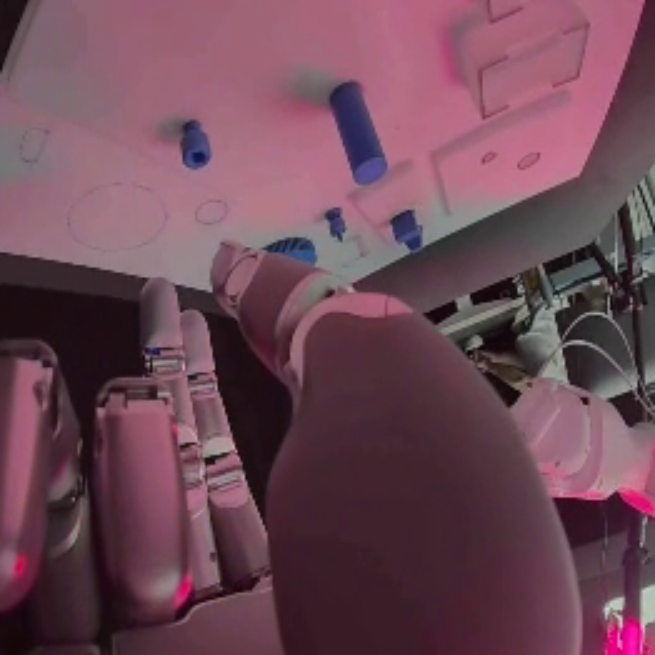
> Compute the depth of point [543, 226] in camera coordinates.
45 cm.
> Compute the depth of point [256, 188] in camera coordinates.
21 cm.
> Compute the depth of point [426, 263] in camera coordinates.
46 cm.
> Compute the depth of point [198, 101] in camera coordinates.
14 cm.
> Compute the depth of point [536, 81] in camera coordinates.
16 cm.
